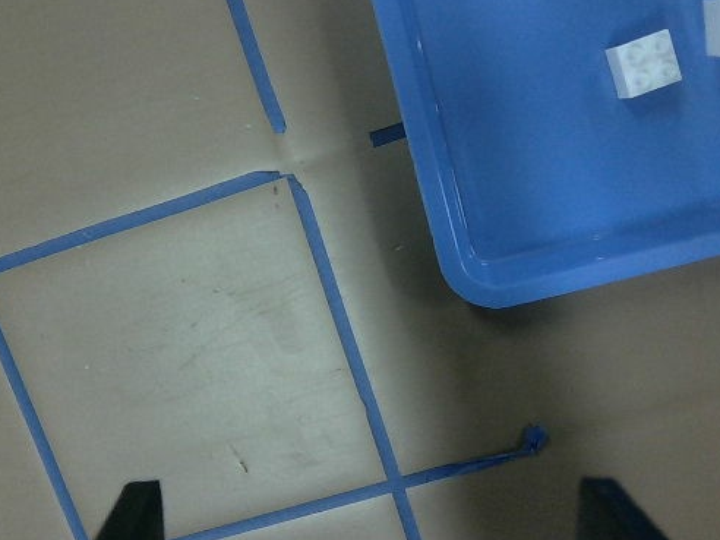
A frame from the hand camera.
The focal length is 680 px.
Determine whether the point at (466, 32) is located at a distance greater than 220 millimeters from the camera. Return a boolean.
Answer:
true
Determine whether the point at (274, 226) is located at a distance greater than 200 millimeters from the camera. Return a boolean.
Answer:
true
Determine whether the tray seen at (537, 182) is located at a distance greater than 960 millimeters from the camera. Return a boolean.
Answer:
false
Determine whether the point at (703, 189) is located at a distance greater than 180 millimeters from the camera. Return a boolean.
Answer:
true
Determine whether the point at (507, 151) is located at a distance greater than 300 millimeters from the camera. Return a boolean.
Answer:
true
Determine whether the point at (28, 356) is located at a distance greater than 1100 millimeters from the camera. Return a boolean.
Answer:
false
